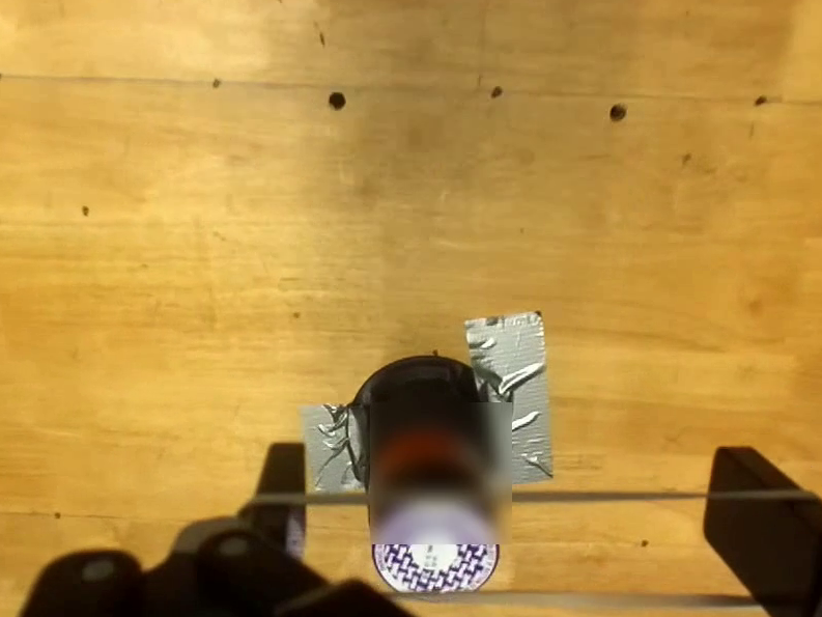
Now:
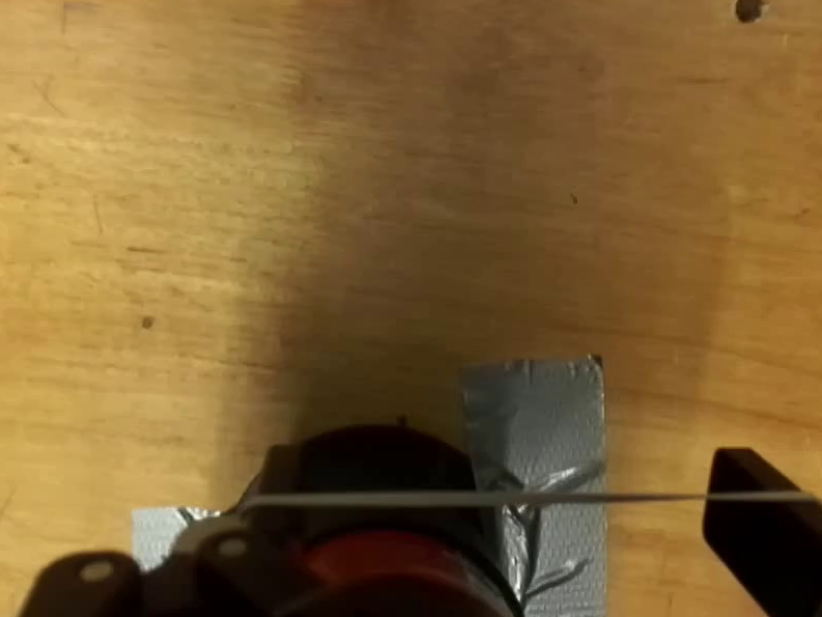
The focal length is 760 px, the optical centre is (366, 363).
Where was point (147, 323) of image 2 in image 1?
[296, 315]
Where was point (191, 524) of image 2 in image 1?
[331, 413]
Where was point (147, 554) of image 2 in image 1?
[309, 427]
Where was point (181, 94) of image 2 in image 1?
[300, 197]
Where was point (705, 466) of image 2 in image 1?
[602, 362]
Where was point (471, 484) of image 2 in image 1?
[473, 384]
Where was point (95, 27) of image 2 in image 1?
[250, 166]
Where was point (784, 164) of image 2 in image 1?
[641, 199]
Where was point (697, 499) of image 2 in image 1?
[597, 379]
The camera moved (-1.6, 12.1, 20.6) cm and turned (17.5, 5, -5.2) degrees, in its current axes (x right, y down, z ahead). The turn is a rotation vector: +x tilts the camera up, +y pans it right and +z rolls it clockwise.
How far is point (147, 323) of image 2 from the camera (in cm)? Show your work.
Match in image 1: (296, 315)
Lens distortion: small
With the camera's turn undone = (296, 315) rotated by (-17.5, -5, 5.2) degrees = (219, 542)
Parallax in y = 542 - 323 = 219 px
Pixels from centre = 542 - 363 = 179 px
Depth = (focal length * move down - pixels from centre * move ahead) / parallax = (760 * 12.1 - 179 * 20.6) / 219 = (9196 - 3687.4) / 219 = 5508.6 / 219 = 25.2 cm
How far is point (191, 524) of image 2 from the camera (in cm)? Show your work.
Match in image 1: (331, 413)
Lens distortion: small
With the camera's turn undone = (331, 413) rotated by (-17.5, -5, 5.2) degrees = (243, 653)
Parallax in y = 653 - 524 = 129 px
Pixels from centre = 653 - 363 = 290 px
Depth = (focal length * move down - pixels from centre * move ahead) / parallax = (760 * 12.1 - 290 * 20.6) / 129 = (9196 - 5974) / 129 = 3222 / 129 = 25.0 cm
